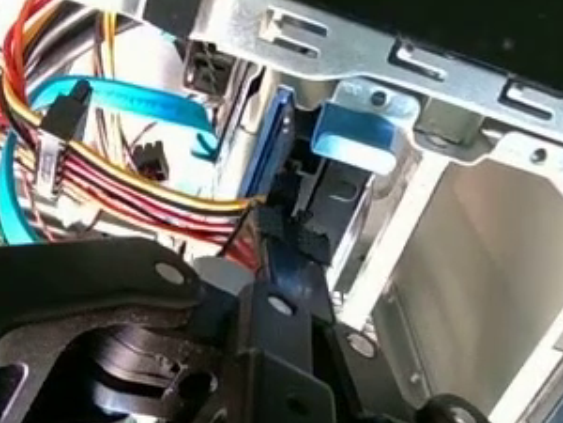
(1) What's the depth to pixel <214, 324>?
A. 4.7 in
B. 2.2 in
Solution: A
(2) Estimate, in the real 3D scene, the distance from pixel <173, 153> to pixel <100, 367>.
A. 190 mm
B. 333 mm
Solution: A
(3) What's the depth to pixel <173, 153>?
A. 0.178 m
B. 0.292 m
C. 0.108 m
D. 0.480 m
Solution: B
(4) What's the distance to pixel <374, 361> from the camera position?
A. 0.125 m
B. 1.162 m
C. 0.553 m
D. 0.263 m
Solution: A
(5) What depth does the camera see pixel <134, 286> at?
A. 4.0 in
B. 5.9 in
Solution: A
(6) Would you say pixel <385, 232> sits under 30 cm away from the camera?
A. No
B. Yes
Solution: B
